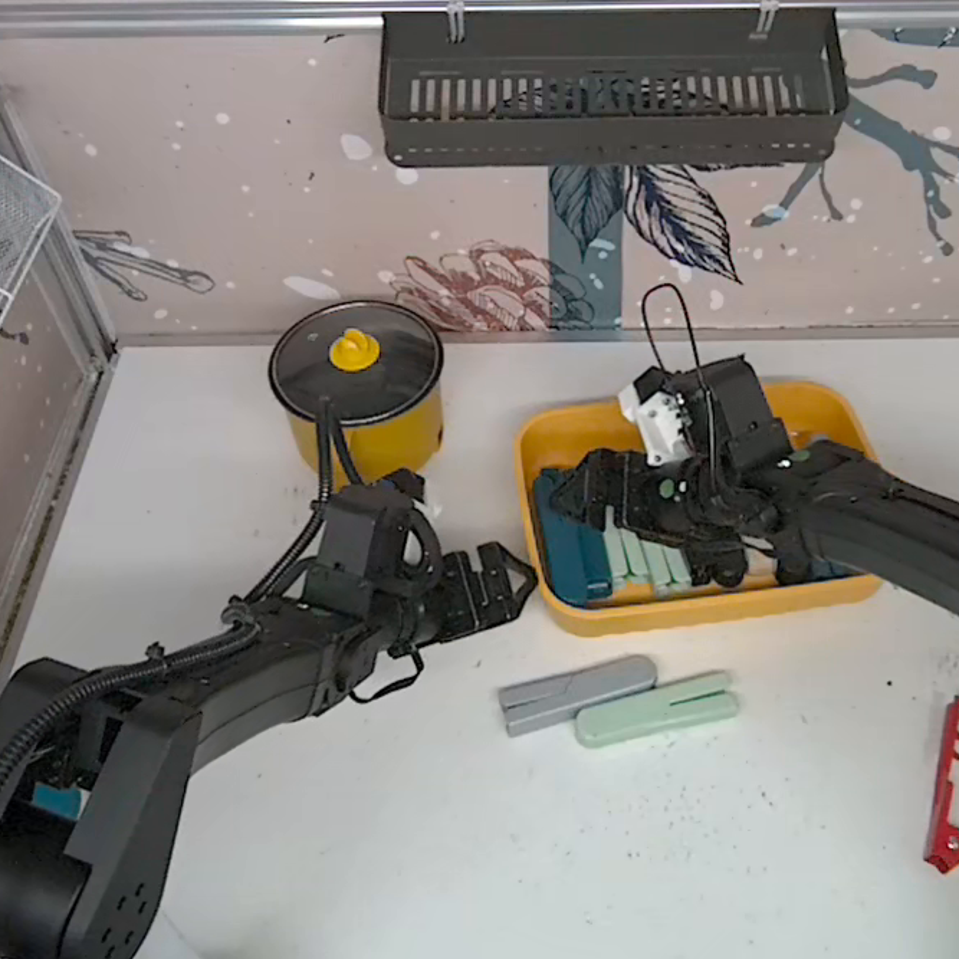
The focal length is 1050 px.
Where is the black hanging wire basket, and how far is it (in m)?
(526, 88), 1.082 m
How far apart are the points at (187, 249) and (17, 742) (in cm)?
83.2
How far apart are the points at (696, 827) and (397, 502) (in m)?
0.38
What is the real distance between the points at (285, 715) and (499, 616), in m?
0.23
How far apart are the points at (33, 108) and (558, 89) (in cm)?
52.4
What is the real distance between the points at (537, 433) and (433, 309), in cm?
27.3
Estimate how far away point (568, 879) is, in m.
0.85
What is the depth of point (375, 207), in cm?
114.9
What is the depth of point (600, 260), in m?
1.21
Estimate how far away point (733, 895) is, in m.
0.84
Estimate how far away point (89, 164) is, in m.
1.09
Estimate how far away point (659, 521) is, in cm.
85.6
